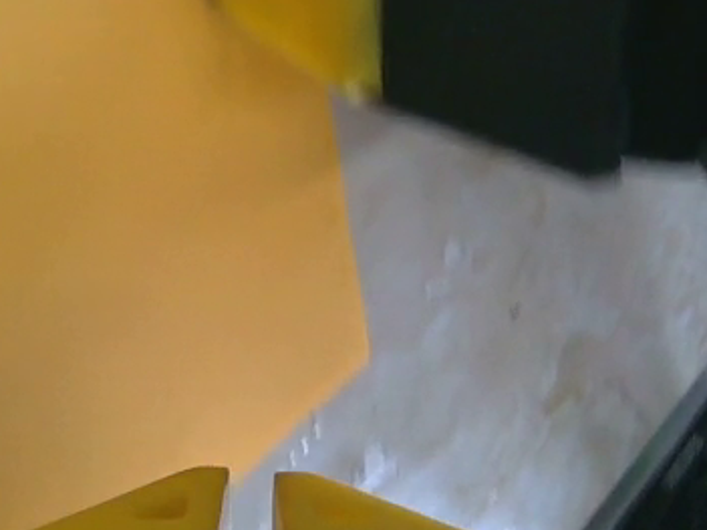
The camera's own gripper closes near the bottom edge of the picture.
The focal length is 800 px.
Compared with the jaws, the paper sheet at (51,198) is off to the left.
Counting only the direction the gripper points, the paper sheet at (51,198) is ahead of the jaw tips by 0.038 meters.
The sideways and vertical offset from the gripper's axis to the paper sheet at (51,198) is 0.030 meters to the left and 0.023 meters up.
